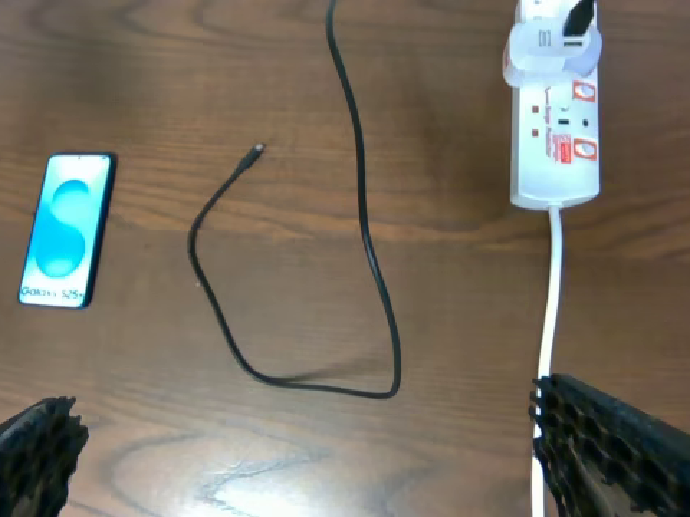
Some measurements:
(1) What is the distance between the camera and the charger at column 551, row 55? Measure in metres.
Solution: Looks like 0.369 metres.
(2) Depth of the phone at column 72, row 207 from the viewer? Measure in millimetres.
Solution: Approximately 459 millimetres.
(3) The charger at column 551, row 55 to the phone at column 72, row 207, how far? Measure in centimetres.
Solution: Around 44.7 centimetres.
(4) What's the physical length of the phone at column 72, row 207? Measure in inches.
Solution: Somewhere around 6.1 inches.
